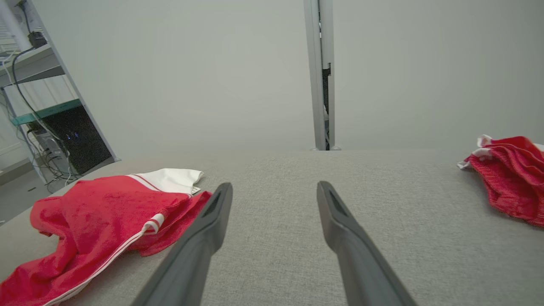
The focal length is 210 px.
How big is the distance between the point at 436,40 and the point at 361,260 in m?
0.651

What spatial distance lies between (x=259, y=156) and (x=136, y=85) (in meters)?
0.638

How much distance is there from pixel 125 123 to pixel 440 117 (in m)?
1.123

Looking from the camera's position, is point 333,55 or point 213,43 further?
point 213,43

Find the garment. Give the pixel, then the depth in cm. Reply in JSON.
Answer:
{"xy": [97, 204], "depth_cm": 23.6}

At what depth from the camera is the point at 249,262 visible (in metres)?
0.205

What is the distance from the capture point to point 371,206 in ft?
0.811

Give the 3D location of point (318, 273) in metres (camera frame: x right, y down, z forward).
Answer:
(0.042, 0.107, 0.184)

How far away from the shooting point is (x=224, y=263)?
208 millimetres

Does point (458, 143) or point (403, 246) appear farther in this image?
point (458, 143)

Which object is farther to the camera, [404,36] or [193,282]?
[404,36]

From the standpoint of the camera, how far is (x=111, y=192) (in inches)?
9.79

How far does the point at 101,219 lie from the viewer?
0.753ft

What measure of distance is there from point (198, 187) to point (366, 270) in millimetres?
322

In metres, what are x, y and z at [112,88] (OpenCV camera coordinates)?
(-0.614, -0.250, 0.801)

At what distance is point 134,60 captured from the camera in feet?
2.380

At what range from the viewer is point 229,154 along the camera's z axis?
1.524 feet

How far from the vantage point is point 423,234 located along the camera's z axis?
0.202m
